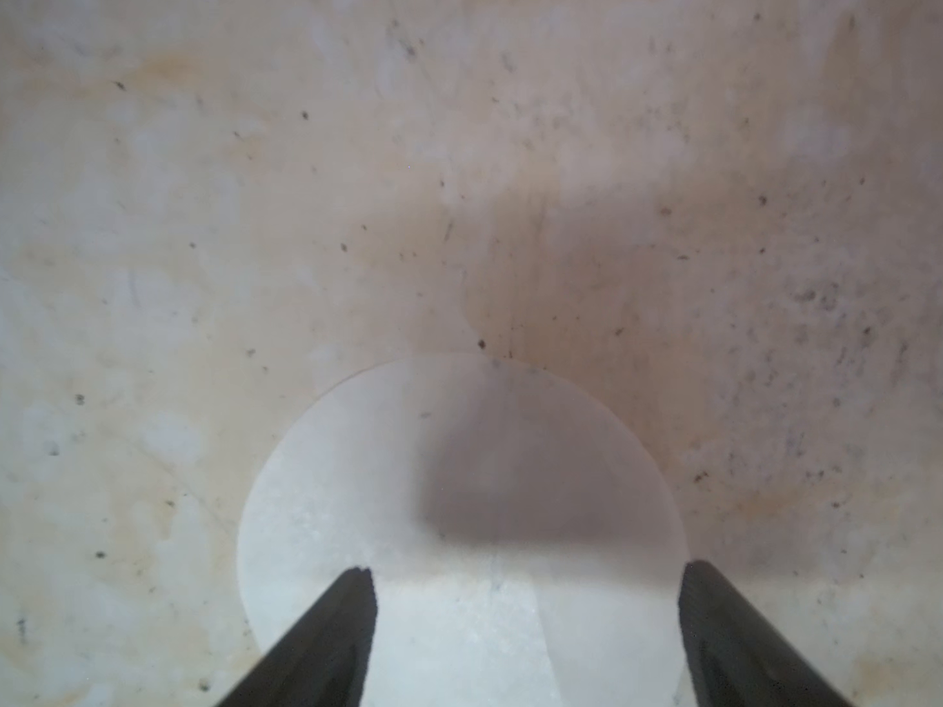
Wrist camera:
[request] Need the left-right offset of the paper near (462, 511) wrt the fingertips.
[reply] left by 1.8 cm
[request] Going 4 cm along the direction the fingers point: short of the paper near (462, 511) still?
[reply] no
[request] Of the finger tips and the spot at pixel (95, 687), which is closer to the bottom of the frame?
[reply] the spot at pixel (95, 687)
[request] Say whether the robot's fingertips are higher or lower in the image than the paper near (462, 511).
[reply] lower
